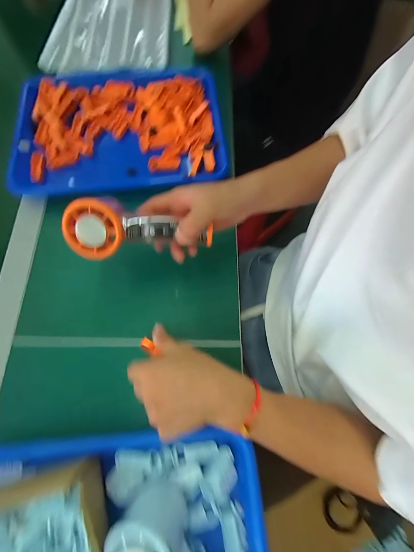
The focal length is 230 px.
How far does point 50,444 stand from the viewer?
0.227 metres

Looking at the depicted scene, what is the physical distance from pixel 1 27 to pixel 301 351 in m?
1.339

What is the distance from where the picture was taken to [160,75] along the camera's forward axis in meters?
0.447

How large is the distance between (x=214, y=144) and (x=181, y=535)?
507 millimetres

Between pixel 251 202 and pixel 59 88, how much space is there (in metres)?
0.397

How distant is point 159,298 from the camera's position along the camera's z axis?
343 mm

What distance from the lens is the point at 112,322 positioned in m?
0.326

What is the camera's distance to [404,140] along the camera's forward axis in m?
0.203

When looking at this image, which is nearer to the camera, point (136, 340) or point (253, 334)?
point (136, 340)

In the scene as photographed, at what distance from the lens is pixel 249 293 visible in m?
0.400

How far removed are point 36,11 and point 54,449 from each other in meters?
0.966

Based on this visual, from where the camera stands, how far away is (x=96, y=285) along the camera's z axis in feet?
1.043

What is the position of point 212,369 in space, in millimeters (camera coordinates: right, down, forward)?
(6, 94, 221)

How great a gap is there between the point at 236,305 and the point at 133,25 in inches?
29.53

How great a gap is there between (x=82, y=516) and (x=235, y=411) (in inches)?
5.95

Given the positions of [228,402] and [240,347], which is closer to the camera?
[228,402]

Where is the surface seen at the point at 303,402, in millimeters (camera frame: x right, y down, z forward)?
(105, 141, 246)

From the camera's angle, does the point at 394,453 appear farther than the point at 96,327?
No

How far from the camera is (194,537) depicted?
0.213m

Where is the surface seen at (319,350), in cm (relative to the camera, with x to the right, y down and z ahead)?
(13.1, 8.8, 26.4)

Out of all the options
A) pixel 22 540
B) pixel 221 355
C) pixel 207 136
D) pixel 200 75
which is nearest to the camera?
pixel 22 540

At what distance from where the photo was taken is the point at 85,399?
25.5 centimetres

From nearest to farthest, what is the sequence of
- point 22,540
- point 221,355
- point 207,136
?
point 22,540
point 221,355
point 207,136
